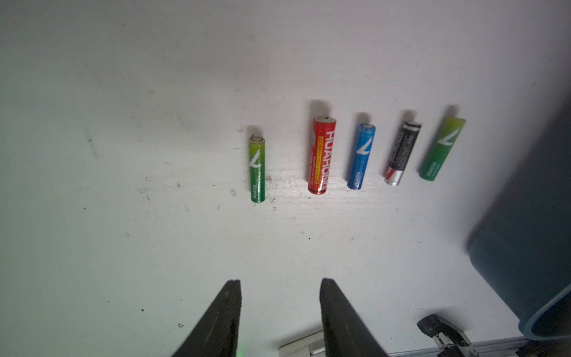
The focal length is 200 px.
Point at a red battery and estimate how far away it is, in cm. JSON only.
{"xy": [324, 123], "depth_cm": 11.5}
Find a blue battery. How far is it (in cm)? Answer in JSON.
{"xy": [365, 133], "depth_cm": 12.5}
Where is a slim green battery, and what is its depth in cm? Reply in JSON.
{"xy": [453, 124], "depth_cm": 13.0}
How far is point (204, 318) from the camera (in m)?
0.070
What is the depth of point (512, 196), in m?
0.165
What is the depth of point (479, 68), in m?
0.122
